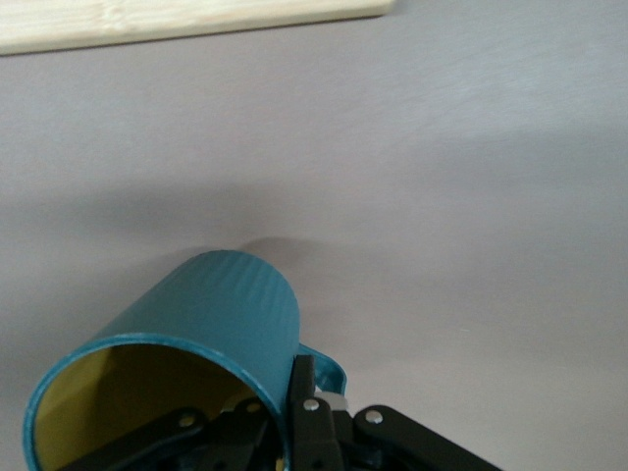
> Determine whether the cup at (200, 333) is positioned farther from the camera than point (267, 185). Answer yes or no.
no
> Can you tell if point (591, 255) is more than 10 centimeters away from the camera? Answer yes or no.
yes
